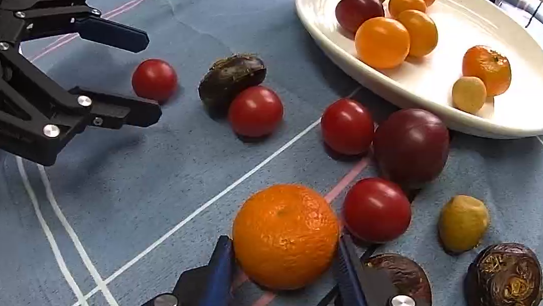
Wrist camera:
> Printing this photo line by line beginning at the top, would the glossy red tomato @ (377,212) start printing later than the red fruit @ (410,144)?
Yes
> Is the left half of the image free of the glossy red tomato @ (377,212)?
Yes
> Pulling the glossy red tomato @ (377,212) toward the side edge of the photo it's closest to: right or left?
Right
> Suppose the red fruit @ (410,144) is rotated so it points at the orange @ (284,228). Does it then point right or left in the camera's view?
Left
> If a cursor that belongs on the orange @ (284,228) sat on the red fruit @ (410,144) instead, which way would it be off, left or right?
Right
